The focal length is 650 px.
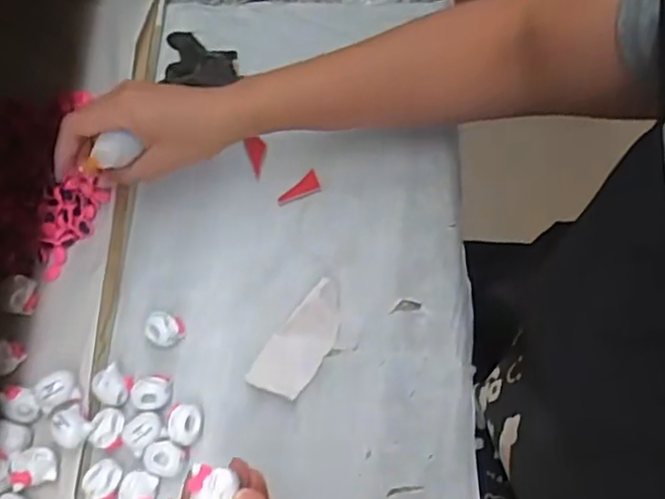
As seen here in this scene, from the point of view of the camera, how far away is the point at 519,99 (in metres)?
0.436

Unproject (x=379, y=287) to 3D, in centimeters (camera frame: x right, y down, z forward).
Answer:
(3.3, 2.6, 45.1)

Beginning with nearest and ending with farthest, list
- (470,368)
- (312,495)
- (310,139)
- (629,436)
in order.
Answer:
(629,436)
(312,495)
(470,368)
(310,139)

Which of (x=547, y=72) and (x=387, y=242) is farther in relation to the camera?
(x=387, y=242)

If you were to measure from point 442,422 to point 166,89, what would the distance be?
28.1cm

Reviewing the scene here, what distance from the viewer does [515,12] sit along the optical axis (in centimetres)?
40.8

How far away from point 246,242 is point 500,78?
213mm

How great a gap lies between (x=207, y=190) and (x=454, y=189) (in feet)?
0.611

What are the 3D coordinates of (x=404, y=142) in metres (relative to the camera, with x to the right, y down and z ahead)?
(0.054, -0.080, 0.481)

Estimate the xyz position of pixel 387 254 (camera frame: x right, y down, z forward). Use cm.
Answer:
(4.0, 0.4, 46.4)

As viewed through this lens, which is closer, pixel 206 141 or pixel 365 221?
pixel 206 141

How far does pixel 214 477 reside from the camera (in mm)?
273

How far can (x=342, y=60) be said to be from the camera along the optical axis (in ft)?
1.432

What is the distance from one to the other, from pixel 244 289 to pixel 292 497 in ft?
0.481

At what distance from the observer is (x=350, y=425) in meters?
0.412

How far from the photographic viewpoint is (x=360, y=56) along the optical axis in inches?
17.04

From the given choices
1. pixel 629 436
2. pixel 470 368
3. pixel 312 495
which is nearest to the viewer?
pixel 629 436

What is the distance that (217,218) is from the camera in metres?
0.485

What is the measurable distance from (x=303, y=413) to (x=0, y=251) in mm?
241

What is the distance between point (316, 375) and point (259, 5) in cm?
31.7

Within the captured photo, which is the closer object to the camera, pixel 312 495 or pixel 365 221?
pixel 312 495

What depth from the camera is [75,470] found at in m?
0.398

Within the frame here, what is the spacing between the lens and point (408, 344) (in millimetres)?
435
